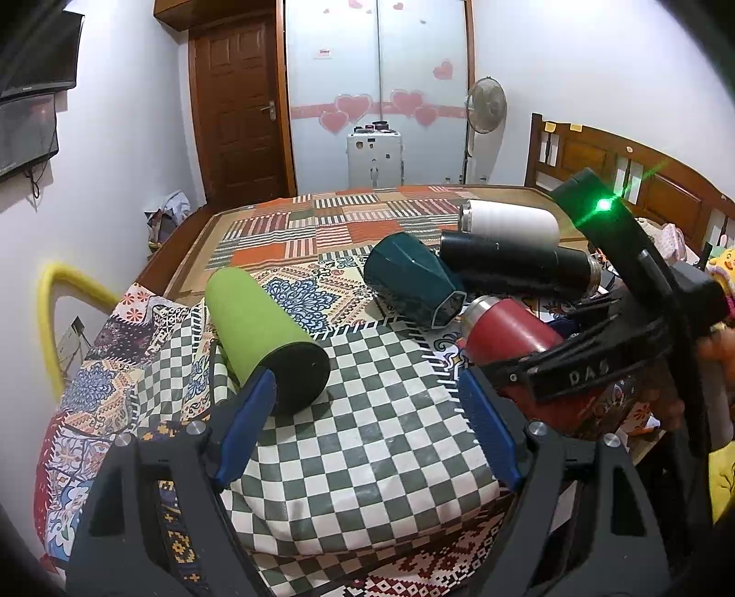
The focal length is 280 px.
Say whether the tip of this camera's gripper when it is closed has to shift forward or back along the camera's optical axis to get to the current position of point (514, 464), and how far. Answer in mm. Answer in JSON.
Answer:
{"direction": "back", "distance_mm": 77}

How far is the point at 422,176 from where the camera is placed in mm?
2188

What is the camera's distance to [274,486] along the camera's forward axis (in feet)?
0.47

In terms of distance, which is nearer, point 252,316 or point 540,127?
point 252,316

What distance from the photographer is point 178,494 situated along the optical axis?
4.4 centimetres

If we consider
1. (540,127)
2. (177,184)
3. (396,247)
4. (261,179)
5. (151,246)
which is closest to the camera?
(396,247)

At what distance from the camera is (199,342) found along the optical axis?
293 mm

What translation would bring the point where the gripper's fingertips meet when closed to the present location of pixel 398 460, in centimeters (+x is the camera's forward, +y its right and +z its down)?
(3.0, 2.0, 7.3)

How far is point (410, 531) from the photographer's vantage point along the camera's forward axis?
126mm

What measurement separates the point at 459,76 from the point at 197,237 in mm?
2250

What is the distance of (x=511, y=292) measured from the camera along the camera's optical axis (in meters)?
0.30

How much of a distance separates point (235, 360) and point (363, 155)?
5.834 feet

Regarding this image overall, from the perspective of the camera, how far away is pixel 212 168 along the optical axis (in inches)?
88.14

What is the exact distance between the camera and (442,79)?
1.72 meters

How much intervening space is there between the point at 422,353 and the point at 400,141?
179.3cm

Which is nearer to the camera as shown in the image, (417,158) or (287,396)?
(287,396)

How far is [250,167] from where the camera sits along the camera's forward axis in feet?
7.68

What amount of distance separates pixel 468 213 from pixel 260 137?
101.29 inches

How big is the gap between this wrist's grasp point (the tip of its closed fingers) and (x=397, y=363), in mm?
110

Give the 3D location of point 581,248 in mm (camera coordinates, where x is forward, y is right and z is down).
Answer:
(837, 810, -177)

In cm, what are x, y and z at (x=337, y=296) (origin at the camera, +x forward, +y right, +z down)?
(32.3, -3.5, 0.1)

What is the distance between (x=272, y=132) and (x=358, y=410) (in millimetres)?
2705

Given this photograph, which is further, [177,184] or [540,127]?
[177,184]

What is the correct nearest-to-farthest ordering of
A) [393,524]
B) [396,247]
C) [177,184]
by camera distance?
1. [393,524]
2. [396,247]
3. [177,184]

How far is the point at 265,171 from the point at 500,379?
2772 mm

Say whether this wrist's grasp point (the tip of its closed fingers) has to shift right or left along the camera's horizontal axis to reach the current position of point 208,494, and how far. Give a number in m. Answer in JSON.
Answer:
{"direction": "left", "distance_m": 0.039}

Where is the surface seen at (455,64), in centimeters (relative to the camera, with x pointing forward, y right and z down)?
(164.5, 70.7, -188.2)
